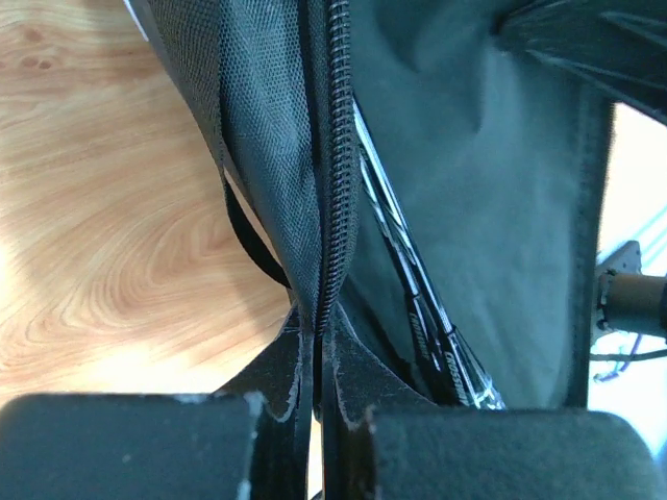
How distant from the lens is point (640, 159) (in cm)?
55.8

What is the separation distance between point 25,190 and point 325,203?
14.4 cm

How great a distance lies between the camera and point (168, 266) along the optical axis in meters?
0.215

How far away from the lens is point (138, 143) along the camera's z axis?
0.203 meters

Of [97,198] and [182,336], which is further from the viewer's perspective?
[182,336]

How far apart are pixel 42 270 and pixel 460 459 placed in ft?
0.657

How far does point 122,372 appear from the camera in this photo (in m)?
0.204

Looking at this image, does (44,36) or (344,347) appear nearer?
(344,347)

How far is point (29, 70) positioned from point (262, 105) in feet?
0.460

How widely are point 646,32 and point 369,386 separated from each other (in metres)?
0.159

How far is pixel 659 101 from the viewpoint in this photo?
6.48 inches

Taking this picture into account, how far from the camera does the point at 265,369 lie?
88 millimetres

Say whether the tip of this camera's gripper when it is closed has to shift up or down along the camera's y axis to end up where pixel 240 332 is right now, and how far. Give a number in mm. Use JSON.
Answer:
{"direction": "down", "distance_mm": 26}

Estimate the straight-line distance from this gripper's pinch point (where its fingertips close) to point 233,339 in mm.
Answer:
105

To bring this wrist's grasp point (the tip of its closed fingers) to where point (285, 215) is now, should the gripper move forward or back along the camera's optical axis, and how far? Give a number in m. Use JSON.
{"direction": "back", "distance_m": 0.046}

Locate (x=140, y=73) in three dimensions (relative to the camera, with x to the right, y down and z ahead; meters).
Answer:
(-0.088, -0.080, 0.202)

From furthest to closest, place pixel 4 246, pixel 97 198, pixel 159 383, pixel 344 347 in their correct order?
pixel 159 383
pixel 97 198
pixel 4 246
pixel 344 347

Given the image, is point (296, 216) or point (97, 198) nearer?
point (296, 216)

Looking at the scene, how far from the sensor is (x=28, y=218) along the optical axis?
0.179m

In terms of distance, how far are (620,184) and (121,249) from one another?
0.542 metres

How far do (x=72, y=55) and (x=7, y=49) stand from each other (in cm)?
2.3

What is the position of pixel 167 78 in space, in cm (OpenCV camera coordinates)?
(-7.8, -8.1, 20.9)

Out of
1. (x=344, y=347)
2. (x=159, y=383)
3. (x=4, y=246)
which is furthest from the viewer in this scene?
(x=159, y=383)

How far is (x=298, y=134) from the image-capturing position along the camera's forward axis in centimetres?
9.9

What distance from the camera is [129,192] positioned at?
202 millimetres

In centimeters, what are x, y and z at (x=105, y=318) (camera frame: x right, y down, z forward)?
(-10.3, 3.1, 19.9)

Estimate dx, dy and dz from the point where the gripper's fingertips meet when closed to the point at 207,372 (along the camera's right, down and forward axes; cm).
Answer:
(-6.0, 4.4, 8.1)
